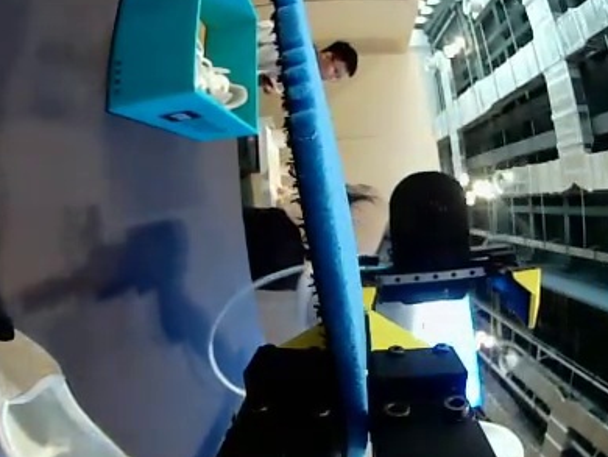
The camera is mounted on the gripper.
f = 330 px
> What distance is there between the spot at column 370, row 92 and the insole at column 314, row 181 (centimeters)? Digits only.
267.7
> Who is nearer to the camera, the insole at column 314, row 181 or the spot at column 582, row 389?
insole at column 314, row 181
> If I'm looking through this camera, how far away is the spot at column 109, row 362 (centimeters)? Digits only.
34.2
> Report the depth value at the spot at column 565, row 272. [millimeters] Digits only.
4176
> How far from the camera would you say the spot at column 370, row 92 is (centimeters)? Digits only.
246.0
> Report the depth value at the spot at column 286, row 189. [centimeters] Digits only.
209.4
